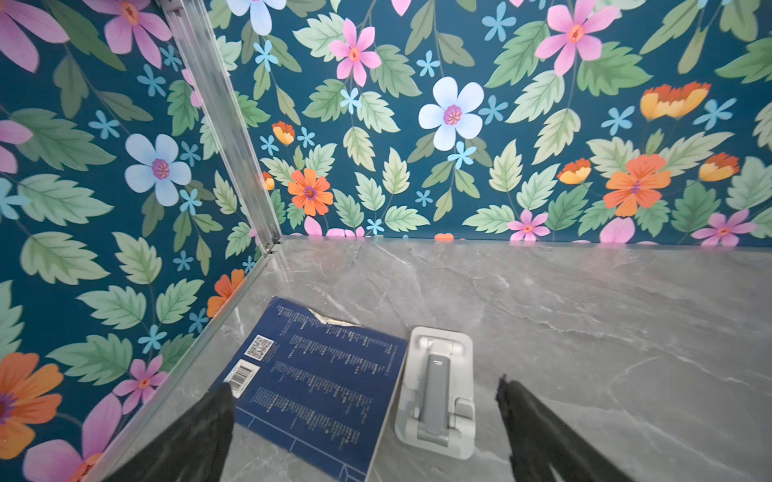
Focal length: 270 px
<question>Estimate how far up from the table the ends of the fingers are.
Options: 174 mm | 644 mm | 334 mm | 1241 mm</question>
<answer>174 mm</answer>
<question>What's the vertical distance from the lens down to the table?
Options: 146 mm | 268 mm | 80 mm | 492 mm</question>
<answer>268 mm</answer>
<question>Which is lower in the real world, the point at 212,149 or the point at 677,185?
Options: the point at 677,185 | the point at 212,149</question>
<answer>the point at 677,185</answer>
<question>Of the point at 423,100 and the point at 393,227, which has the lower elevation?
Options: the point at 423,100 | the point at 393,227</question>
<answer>the point at 393,227</answer>
